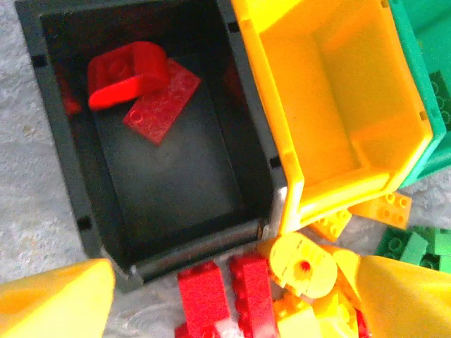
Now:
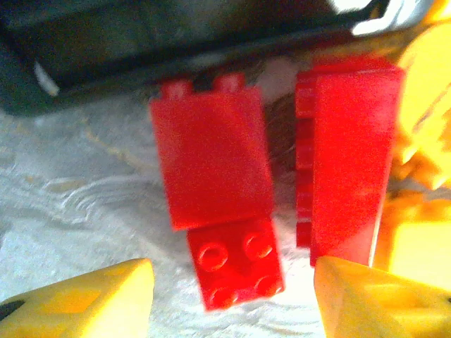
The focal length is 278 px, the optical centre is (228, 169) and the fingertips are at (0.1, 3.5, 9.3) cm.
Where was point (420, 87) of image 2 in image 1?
[281, 258]
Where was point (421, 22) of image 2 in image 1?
[275, 236]
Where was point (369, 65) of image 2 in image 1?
[256, 259]
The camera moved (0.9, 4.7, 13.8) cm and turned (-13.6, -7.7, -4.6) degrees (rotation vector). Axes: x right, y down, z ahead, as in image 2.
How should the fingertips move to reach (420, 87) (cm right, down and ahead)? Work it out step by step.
Match in image 1: (281, 258)
Lens distortion: small
Corrected for the turn = (281, 258) rotated by (13.6, 7.7, 4.6) degrees = (313, 196)
Shift in y = 196 - 87 = 109 px
Pixels from centre = 196 - 169 = 27 px
Depth = (focal length · move down - pixels from centre · move ahead) / shift = (278 · 4.7 - 27 · 13.8) / 109 = (1306.6 - 372.6) / 109 = 934 / 109 = 8.6 cm
Right of the camera = (x - centre x) · depth / focal length = (420 - 228) · 8.6 / 278 = 5.9 cm
Down from the camera = (y - centre y) · depth / focal length = (87 - 169) · 8.6 / 278 = -2.5 cm
Offset = (right, down, depth) - fingertips = (5.9, -2.5, 8.6) - (0.1, 3.5, 9.3) = (5.8, -6.0, -0.7) cm
If I closed now, would that point be between the fingertips? no
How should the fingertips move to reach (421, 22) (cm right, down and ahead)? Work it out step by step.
Match in image 1: (275, 236)
Lens distortion: small
Corrected for the turn = (275, 236) rotated by (13.6, 7.7, 4.6) degrees = (310, 175)
Shift in y = 175 - 22 = 153 px
Pixels from centre = 175 - 169 = 6 px
Depth = (focal length · move down - pixels from centre · move ahead) / shift = (278 · 4.7 - 6 · 13.8) / 153 = (1306.6 - 82.8) / 153 = 1223.8 / 153 = 8.0 cm
Right of the camera = (x - centre x) · depth / focal length = (421 - 228) · 8.0 / 278 = 5.6 cm
Down from the camera = (y - centre y) · depth / focal length = (22 - 169) · 8.0 / 278 = -4.2 cm
Offset = (right, down, depth) - fingertips = (5.6, -4.2, 8.0) - (0.1, 3.5, 9.3) = (5.5, -7.7, -1.3) cm
If I closed now, would that point be between the fingertips? no
